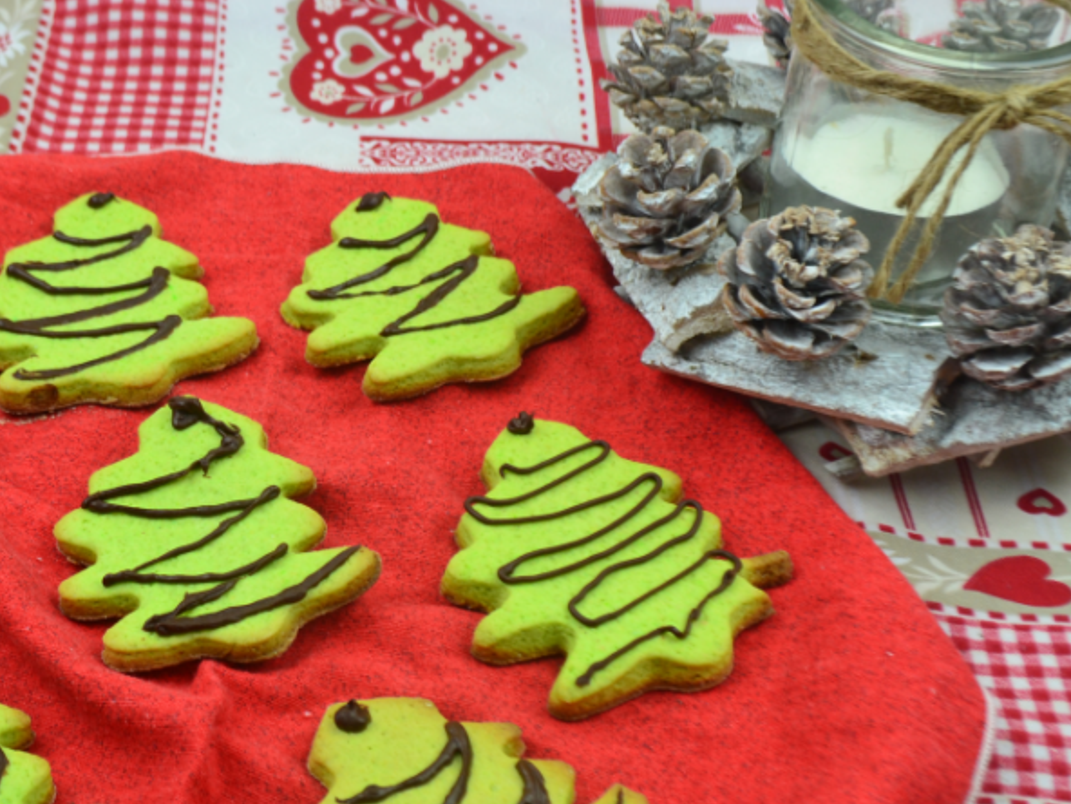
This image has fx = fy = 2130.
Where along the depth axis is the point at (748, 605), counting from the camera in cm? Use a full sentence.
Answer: The point at (748, 605) lies at roughly 49.6 cm from the camera.
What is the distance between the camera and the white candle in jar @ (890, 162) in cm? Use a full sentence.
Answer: The white candle in jar @ (890, 162) appears at a camera distance of 52.4 cm.
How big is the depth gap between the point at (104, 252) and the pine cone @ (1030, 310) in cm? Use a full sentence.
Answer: The difference in camera distance, the point at (104, 252) minus the pine cone @ (1030, 310), is 13.6 cm.
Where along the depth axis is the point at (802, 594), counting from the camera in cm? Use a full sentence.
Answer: In camera coordinates, the point at (802, 594) has a depth of 50.3 cm.
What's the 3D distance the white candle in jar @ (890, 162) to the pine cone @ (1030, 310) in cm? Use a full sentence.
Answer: Measured point to point, the white candle in jar @ (890, 162) and the pine cone @ (1030, 310) are 5.7 cm apart.
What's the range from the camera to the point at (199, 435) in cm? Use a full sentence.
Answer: The scene depth at the point at (199, 435) is 55.0 cm.
